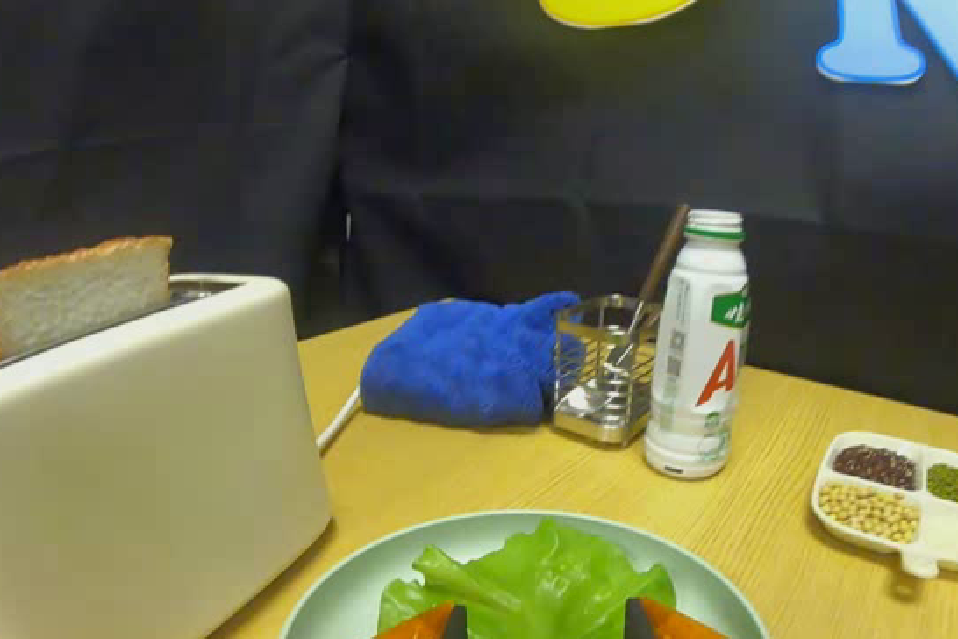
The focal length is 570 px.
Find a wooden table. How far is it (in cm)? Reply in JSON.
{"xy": [904, 625], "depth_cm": 22.0}
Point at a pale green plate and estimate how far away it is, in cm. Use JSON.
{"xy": [325, 625], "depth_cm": 20.6}
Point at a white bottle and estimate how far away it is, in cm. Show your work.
Pixel: (699, 348)
Edge pixels: (657, 339), (742, 350)
Size in pixels = sqrt((742 - 657)^2 + (350 - 339)^2) = 86 px
Actual size ≈ 5.7 cm
Distance from the camera = focal length * actual size / size in pixels = 570 * 5.7 / 86 = 37.8 cm
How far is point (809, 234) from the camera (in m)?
0.52
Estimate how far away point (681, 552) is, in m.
0.25
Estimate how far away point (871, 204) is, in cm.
46.7
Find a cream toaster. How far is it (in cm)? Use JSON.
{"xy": [114, 485], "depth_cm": 15.8}
